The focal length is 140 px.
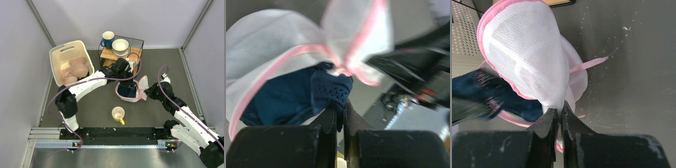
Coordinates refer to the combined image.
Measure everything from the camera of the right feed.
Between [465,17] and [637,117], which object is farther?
[465,17]

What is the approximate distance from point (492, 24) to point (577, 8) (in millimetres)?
221

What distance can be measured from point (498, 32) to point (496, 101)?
10.7 cm

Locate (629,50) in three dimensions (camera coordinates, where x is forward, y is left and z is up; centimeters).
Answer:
(22.0, -10.6, 5.6)

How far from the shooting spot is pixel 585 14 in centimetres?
26.1

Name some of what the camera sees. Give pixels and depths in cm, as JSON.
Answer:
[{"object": "open laundry bag", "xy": [522, 45], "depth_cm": 10.2}]

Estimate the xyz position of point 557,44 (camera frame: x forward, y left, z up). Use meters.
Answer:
(0.119, 0.006, 0.035)

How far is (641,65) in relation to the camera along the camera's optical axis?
211 millimetres

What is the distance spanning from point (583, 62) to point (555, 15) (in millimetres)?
129

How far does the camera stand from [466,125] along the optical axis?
0.607m

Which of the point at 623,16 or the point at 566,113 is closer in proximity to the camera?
the point at 566,113

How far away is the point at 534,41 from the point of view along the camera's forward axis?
10.6 cm

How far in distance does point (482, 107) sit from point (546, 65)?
0.324 feet

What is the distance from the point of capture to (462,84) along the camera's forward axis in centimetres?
15.3

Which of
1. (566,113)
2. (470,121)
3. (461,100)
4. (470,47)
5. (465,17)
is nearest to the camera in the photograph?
(566,113)

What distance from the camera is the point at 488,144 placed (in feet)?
0.103

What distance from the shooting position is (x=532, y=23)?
0.345 feet

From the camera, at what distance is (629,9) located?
0.716 feet
